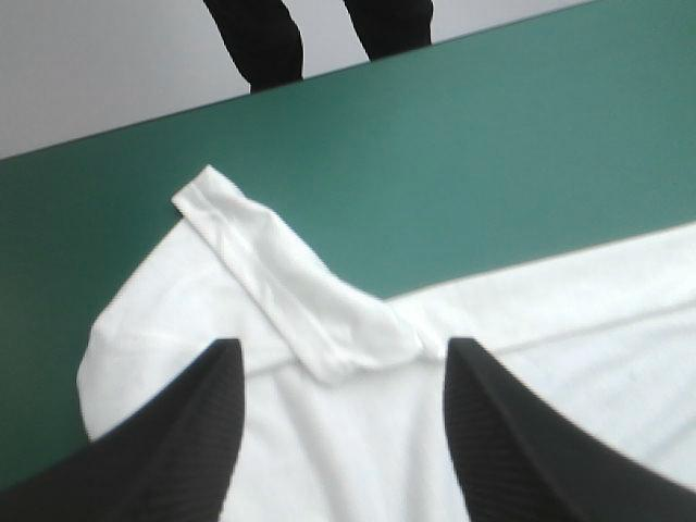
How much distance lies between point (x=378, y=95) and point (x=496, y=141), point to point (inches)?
4.0 inches
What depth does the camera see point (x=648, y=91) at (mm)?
446 millimetres
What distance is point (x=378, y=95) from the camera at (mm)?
436 millimetres
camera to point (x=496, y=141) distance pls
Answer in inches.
16.6 inches
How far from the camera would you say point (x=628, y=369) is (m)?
0.354 metres
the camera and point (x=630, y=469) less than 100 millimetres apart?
yes
